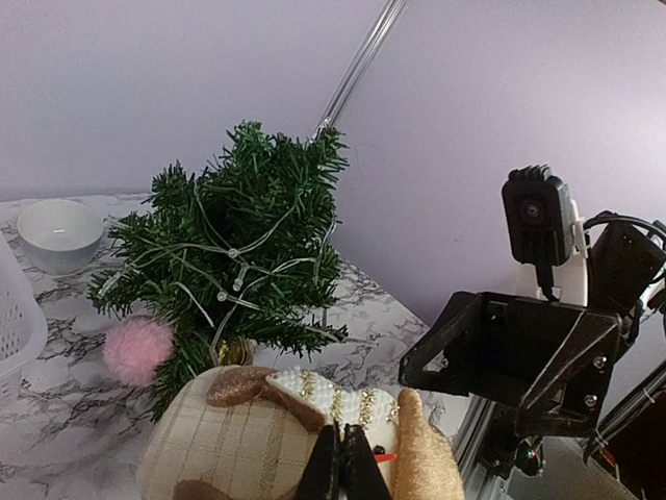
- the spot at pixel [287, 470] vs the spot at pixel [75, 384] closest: spot at pixel [287, 470]
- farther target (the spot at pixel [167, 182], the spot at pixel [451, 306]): spot at pixel [167, 182]
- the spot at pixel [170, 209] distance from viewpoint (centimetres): 22.5
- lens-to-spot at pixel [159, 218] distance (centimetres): 21.6
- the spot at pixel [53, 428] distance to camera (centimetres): 22.0
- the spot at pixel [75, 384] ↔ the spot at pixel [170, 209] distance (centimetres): 22.2
